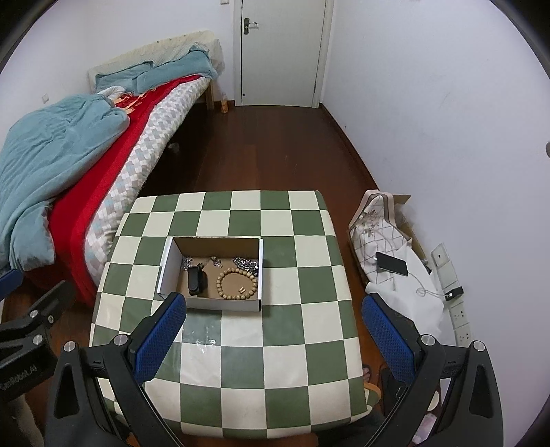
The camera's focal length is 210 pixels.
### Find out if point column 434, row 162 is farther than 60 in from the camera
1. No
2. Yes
1

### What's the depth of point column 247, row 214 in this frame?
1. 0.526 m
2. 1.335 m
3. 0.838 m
1

